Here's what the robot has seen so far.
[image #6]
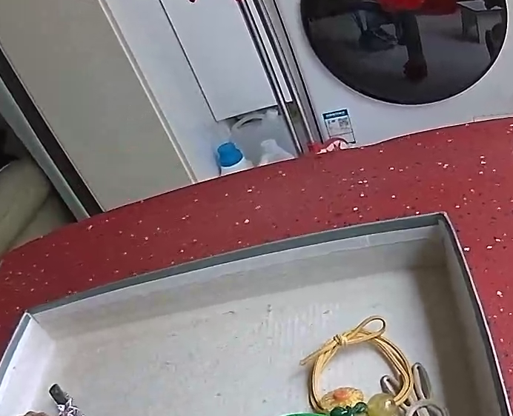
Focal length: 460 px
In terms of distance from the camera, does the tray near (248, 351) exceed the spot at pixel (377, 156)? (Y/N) N
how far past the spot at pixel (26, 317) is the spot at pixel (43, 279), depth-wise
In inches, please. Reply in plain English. Around 4 in, I think.
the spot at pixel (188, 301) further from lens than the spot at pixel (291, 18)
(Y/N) N
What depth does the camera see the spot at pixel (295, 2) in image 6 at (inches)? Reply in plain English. Roughly 40 in from the viewpoint.
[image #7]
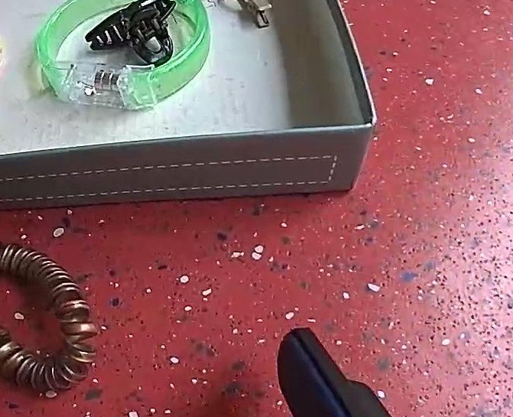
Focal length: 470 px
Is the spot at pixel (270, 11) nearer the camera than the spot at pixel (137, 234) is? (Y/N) N
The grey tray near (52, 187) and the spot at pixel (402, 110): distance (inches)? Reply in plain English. Just about 5 in.
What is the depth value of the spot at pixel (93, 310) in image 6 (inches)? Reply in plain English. Looks like 11 in.
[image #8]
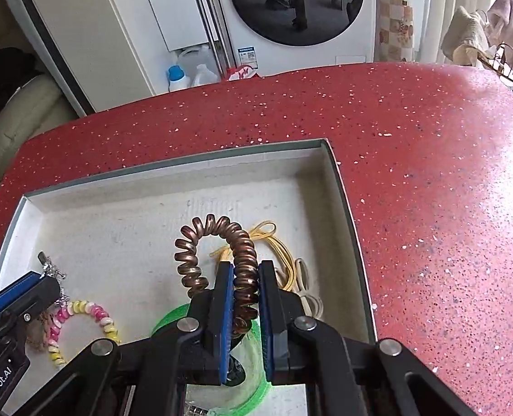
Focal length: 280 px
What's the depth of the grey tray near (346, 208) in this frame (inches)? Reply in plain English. About 6 in.
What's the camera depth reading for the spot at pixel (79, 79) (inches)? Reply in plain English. Maybe 30 in.
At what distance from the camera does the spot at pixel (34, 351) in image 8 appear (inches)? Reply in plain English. It's roughly 6 in from the lens.
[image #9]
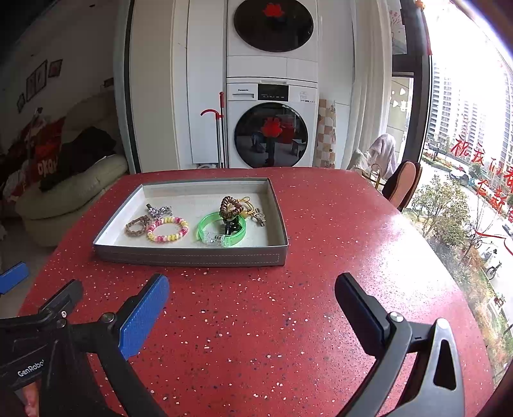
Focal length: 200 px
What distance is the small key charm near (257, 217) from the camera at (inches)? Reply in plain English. Approximately 13 in.
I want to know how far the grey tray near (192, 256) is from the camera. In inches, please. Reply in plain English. Its depth is about 9 in.
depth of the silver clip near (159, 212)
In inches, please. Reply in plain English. It's about 13 in away.
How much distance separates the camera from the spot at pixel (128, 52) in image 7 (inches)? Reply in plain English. Estimated at 8 in.
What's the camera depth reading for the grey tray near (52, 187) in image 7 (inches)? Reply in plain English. The grey tray near (52, 187) in image 7 sits about 6 in away.
